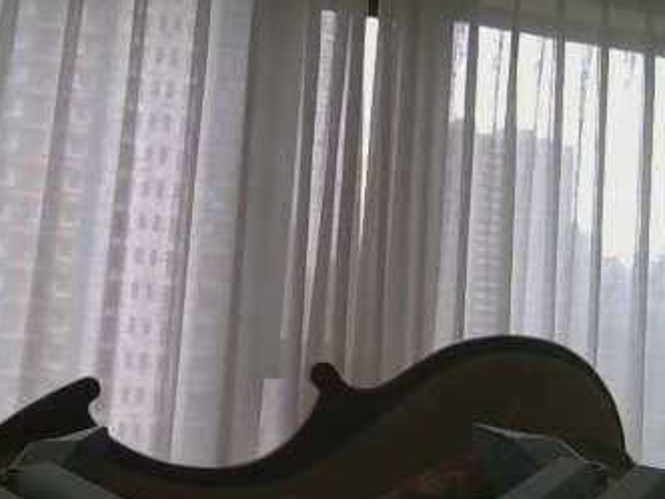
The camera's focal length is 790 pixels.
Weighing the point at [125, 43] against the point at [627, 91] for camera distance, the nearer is the point at [125, 43].
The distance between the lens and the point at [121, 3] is 2.4 meters.
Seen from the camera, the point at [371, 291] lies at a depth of 2.6 meters.
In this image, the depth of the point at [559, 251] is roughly 2.8 meters.
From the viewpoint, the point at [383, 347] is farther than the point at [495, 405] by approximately 0.6 meters.
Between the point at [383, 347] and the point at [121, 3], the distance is 1.4 meters.
